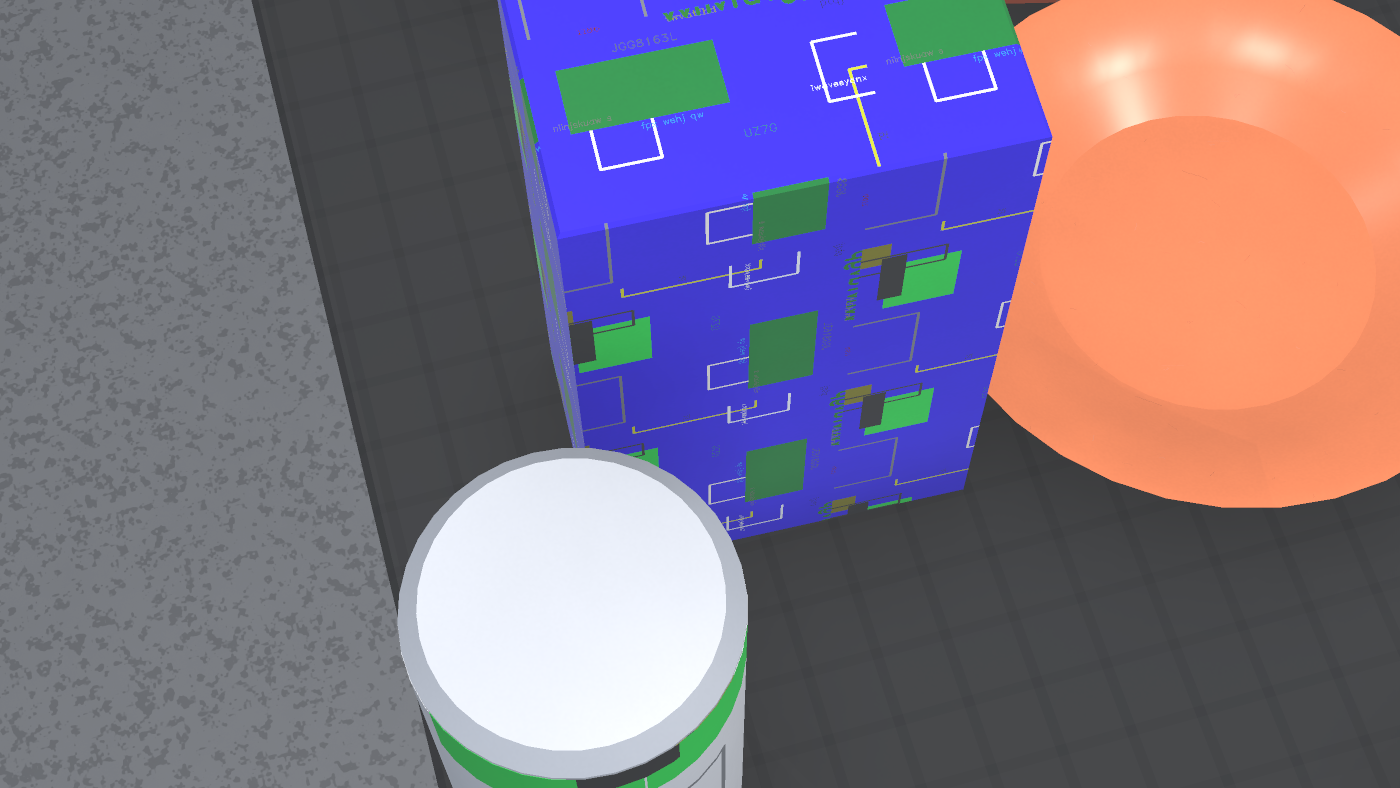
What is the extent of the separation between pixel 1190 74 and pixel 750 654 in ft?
0.654

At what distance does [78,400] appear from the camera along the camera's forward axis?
4.124 feet

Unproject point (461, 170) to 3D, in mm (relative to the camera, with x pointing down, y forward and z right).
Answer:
(-60, 602, -64)

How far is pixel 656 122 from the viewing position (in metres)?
0.412

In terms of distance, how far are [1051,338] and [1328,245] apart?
8.0 cm

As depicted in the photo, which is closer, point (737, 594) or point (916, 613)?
point (737, 594)

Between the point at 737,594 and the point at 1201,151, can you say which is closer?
the point at 737,594

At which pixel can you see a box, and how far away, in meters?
(777, 236), 0.421 meters

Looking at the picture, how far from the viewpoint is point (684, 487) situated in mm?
434

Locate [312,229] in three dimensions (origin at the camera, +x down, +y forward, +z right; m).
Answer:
(-0.043, 0.595, -0.102)

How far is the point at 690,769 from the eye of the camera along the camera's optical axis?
0.435 meters

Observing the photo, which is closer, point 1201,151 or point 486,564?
point 486,564

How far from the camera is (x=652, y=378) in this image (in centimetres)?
46.3

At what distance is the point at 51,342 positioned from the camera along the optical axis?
1.273 m

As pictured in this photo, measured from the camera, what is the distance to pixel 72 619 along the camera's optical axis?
1.202 meters

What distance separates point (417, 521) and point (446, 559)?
0.137m

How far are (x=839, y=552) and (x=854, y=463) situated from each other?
1.35 inches

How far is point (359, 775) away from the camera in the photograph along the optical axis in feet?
3.820
